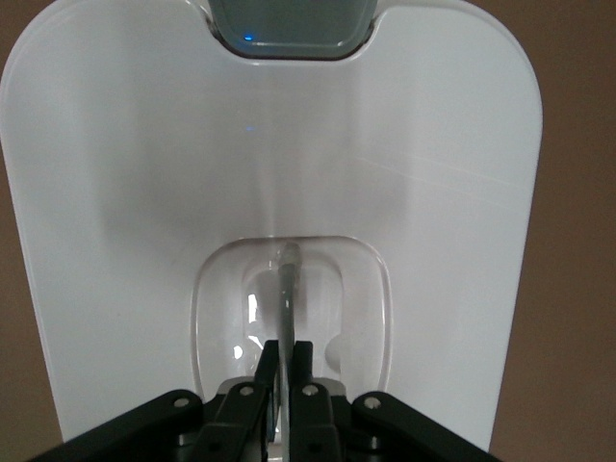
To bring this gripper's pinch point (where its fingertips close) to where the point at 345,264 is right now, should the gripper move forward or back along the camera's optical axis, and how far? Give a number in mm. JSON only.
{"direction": "forward", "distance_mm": 40}

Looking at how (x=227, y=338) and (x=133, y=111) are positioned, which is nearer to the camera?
(x=133, y=111)

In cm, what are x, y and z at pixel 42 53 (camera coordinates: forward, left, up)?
(15.6, 11.3, 7.7)

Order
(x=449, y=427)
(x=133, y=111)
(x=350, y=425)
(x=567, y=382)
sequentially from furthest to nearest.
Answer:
(x=567, y=382), (x=449, y=427), (x=133, y=111), (x=350, y=425)

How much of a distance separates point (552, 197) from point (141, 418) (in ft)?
1.191

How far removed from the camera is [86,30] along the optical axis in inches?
6.05

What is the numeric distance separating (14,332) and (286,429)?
1.313 feet

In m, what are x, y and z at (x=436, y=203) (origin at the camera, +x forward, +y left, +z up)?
(0.201, -0.068, 0.017)

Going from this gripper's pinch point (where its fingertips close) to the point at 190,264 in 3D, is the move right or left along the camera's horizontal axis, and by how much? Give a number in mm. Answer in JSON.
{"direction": "left", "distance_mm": 54}

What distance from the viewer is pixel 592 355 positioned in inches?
14.89

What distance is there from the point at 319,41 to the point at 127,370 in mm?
192

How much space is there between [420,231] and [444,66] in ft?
0.274

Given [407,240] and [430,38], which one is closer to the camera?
[430,38]

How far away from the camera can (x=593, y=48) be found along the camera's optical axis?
0.300 meters

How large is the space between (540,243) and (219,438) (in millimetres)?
353

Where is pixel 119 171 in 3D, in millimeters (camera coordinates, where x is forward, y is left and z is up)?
(178, 92, 30)

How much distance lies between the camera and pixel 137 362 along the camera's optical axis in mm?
199

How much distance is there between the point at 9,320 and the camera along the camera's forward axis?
0.398 metres

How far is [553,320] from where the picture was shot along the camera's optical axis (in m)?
0.369

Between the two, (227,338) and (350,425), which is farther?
(227,338)

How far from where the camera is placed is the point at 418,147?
0.629ft

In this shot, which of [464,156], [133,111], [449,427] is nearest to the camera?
[133,111]

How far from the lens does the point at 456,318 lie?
0.713ft

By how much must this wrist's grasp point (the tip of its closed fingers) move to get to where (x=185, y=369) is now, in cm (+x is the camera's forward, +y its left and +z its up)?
(4.3, 6.0, -1.2)

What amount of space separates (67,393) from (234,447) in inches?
6.21

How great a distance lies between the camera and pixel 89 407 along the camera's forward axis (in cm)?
19.9

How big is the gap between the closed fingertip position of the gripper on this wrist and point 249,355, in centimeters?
5.0
